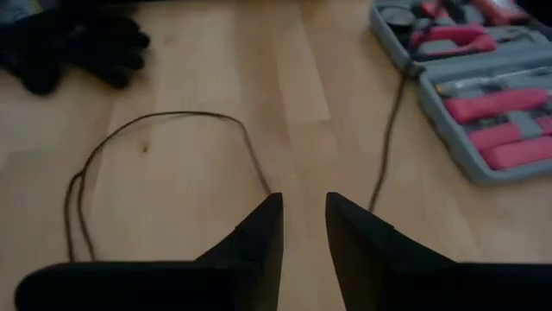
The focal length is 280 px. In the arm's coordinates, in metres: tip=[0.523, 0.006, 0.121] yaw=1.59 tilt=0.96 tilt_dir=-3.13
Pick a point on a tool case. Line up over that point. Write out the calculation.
Tool case: at (489, 117)
Going straight down, the gripper lands at: (291, 270)
Gap right in the picture ≈ 0.187 m
Gap up in the picture ≈ 0.128 m
Picture right, in the arm's axes = (cos(yaw), sin(yaw)) = (cos(1.59), sin(1.59)) = (-0.019, 1.000)
Picture up, in the arm's axes = (-sin(yaw), cos(yaw)) = (-1.000, -0.019)
Move = gap right · picture right + gap up · picture up = 0.187 · (-0.019, 1.000) + 0.128 · (-1.000, -0.019) = (-0.132, 0.185) m
New position = tip + move = (0.523, 0.006) + (-0.132, 0.185) = (0.391, 0.191) m
Length of the move = √((-0.132)² + 0.185²) = 0.227 m
Lined up before the move (within 0.02 m)? 0.227 ≥ 0.02, so no
